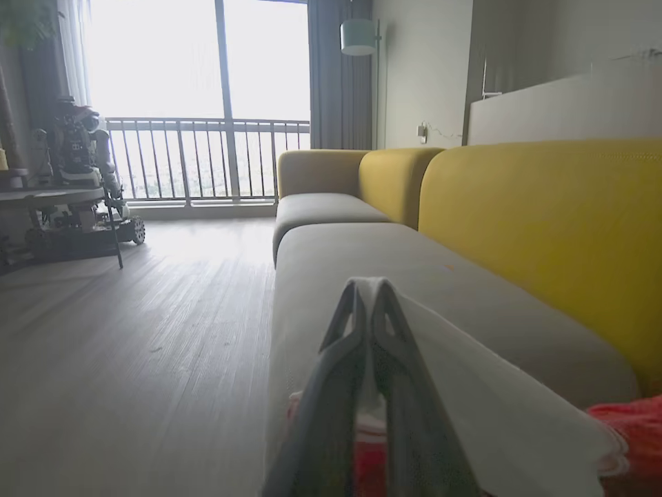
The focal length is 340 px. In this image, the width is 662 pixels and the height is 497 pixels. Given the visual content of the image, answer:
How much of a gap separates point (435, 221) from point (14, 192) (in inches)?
84.09

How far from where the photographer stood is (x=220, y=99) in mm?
3527

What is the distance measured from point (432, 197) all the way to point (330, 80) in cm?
255.4

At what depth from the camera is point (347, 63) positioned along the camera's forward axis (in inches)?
133.33

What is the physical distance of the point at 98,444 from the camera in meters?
0.802

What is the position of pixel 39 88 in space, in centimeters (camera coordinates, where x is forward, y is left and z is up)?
(309.0, 250.5, 138.3)

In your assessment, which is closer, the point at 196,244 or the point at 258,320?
the point at 258,320

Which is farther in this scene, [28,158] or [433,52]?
[28,158]

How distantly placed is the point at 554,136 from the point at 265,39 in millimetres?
3178

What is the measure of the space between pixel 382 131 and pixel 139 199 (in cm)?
254.6

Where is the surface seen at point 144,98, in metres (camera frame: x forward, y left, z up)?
(3.439, 1.782, 1.441)

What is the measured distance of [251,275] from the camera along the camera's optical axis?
191.6cm

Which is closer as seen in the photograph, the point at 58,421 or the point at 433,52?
the point at 58,421

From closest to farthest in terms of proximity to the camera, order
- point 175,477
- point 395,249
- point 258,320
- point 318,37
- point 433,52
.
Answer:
1. point 175,477
2. point 395,249
3. point 258,320
4. point 433,52
5. point 318,37

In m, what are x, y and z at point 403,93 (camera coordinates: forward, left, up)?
(2.537, -0.546, 1.167)

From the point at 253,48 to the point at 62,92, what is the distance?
5.628 ft

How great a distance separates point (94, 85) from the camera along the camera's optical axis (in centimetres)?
334.8

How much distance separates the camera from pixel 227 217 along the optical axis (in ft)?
11.961

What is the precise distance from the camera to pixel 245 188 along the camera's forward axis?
376.9cm

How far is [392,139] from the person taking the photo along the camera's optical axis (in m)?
2.827

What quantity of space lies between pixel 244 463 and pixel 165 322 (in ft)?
2.761

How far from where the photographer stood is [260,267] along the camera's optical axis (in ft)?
6.753

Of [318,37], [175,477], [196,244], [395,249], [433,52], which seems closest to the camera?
[175,477]
